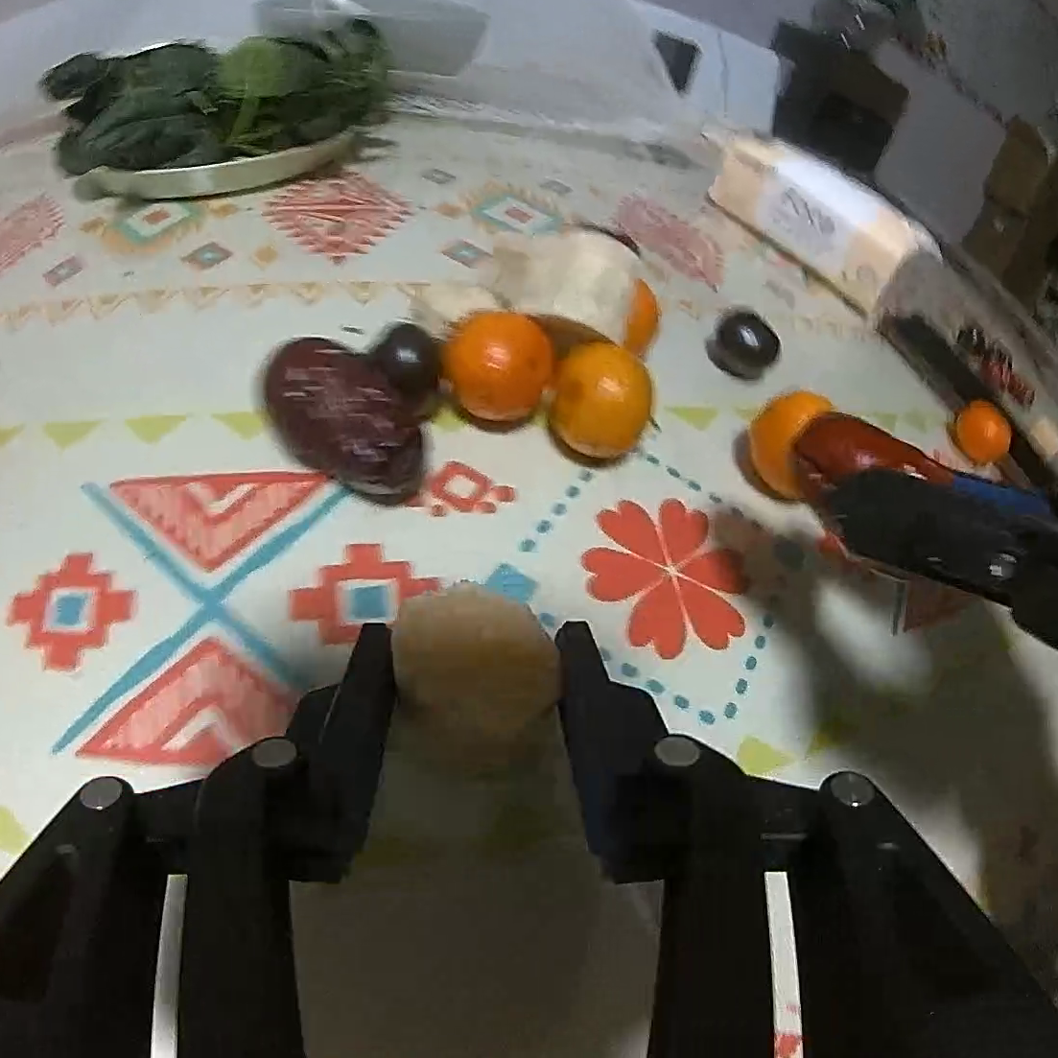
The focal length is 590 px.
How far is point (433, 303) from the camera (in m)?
0.177
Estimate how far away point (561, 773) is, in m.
0.121
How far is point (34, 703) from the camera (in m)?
0.104
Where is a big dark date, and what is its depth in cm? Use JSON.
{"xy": [336, 411], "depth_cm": 13.9}
